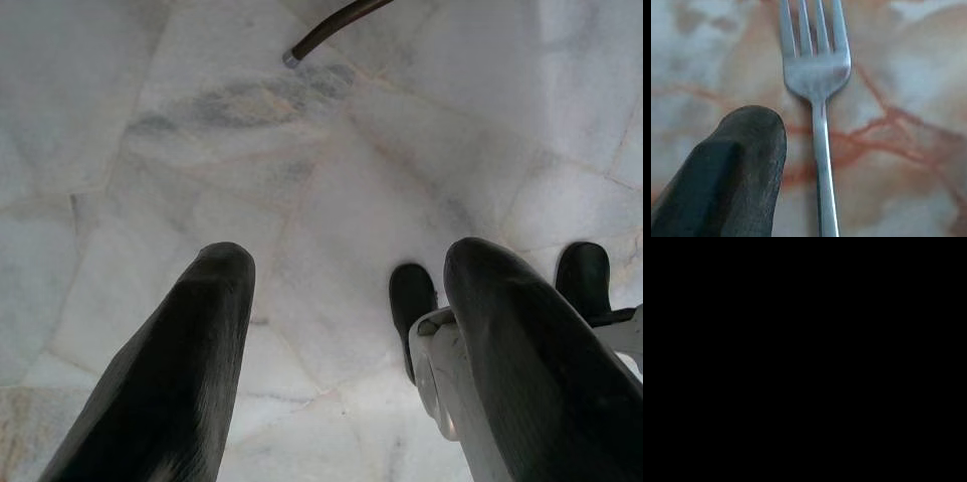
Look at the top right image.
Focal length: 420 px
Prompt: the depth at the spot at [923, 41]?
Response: around 15.1 centimeters

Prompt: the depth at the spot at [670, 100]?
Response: around 15.7 centimeters

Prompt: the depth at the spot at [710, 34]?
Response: around 17.2 centimeters

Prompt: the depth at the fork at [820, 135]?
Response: around 13.5 centimeters

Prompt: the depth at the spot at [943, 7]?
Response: around 15.8 centimeters

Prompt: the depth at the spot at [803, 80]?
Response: around 14.9 centimeters

